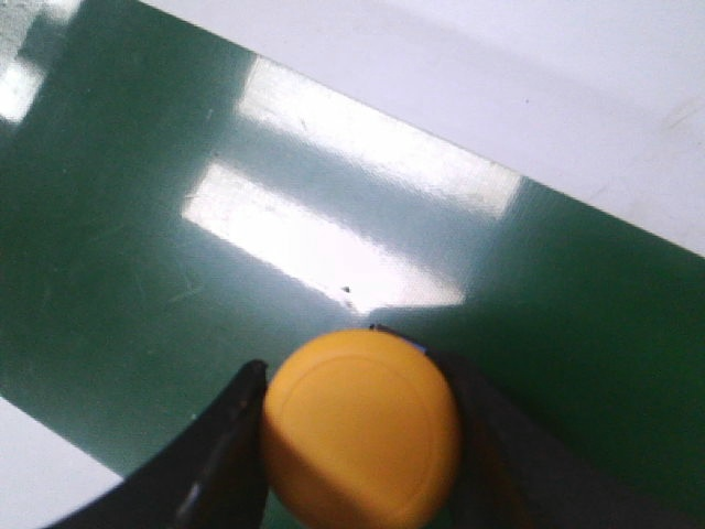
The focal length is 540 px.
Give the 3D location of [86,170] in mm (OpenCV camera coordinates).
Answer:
(-96, -30, 200)

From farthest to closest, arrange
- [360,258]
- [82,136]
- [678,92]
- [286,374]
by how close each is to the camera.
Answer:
[678,92]
[82,136]
[360,258]
[286,374]

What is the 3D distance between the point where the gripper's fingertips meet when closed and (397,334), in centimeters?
5.6

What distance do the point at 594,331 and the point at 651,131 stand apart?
0.125m

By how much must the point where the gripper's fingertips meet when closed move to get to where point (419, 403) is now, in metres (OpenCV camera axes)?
(0.009, -0.006, -0.023)

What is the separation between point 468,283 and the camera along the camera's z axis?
0.173 meters

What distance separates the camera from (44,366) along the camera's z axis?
0.624 ft

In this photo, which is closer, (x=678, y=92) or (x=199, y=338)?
(x=199, y=338)

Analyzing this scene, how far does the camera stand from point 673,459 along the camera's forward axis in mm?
158

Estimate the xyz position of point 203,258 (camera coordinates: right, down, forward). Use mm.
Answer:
(-50, 2, 187)

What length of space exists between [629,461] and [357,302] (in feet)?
0.303

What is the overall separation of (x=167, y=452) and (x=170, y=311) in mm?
112

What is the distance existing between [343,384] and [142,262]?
0.395ft

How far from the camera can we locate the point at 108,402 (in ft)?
0.605

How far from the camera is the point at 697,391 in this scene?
0.523ft

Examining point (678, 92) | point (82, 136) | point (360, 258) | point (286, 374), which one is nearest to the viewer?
point (286, 374)

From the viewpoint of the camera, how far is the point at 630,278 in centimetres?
16.6

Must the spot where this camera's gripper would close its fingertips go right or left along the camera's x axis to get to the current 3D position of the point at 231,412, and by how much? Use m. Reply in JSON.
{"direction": "left", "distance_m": 0.023}

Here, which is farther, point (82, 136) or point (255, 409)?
point (82, 136)

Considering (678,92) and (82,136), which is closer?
(82,136)

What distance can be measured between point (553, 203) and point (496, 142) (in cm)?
8.7

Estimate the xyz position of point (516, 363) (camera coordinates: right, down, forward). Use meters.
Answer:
(0.051, 0.034, 0.168)

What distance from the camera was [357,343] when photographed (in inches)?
3.93

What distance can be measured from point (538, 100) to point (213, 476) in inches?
9.01

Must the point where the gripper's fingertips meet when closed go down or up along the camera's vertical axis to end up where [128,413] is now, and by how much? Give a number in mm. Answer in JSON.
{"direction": "down", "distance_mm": 22}

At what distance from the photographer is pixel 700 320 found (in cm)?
16.2

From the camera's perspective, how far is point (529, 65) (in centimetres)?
25.6
